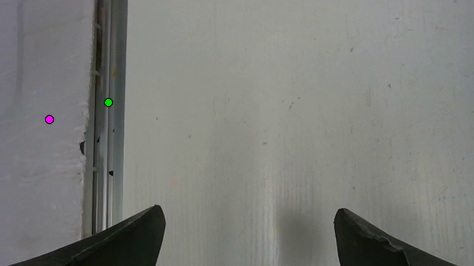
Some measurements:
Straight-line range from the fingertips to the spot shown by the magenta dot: 28.0 centimeters.
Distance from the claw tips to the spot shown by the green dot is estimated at 22.2 centimeters.
